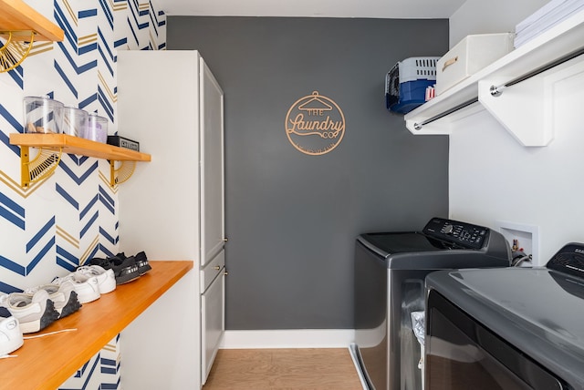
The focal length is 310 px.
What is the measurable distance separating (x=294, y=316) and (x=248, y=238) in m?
0.71

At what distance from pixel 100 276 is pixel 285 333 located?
60.3 inches

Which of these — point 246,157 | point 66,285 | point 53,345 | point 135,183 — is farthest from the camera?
point 246,157

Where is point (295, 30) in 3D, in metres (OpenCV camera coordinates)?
(0.02, -1.26, 2.34)

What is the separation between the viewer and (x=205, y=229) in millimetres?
1800

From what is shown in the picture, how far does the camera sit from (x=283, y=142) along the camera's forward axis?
2.36 m

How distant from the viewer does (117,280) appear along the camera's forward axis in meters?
1.34

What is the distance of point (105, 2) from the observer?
5.44 feet

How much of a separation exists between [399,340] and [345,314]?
0.89 metres

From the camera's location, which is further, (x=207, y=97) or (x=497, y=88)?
(x=207, y=97)

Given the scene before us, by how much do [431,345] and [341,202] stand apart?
1.49 meters

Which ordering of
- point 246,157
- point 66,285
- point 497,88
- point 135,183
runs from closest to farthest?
point 66,285 < point 497,88 < point 135,183 < point 246,157

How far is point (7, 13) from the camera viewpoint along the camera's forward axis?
84 cm

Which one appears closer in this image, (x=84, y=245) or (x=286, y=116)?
(x=84, y=245)

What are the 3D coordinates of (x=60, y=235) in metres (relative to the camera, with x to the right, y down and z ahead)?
(-1.01, 0.18, 1.34)

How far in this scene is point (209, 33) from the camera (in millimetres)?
2314

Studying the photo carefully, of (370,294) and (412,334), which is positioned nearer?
(412,334)

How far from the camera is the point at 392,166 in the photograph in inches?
94.6

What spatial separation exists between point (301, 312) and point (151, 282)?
4.42 feet

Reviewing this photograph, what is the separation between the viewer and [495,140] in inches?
72.0

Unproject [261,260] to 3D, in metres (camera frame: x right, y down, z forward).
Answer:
(-0.24, 0.51, 2.37)

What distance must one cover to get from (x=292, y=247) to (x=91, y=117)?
157cm

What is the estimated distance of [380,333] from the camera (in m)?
1.66
